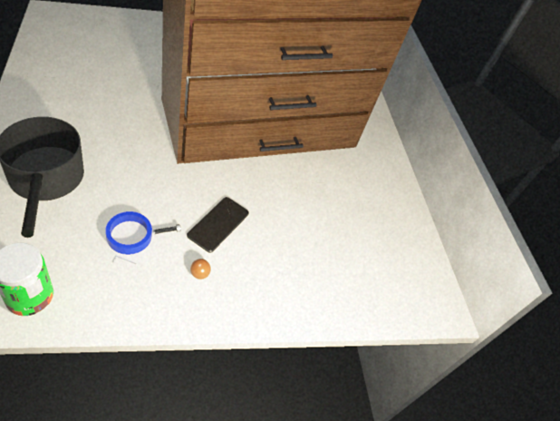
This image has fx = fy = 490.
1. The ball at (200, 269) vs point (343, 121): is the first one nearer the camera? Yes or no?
Yes.
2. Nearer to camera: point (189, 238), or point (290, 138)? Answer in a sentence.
Point (189, 238) and point (290, 138) differ in depth, and the closer of them is point (189, 238).
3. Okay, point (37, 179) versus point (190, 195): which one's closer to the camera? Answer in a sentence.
Of point (37, 179) and point (190, 195), the camera is closer to point (37, 179).
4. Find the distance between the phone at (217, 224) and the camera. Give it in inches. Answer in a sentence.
The scene depth at the phone at (217, 224) is 42.6in.
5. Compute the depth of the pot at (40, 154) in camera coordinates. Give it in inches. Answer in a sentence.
From the lens, the pot at (40, 154) is about 43.6in away.
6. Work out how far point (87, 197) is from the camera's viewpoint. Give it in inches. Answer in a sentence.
Point (87, 197) appears at a camera distance of 42.0in.
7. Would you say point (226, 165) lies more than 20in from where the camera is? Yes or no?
Yes.
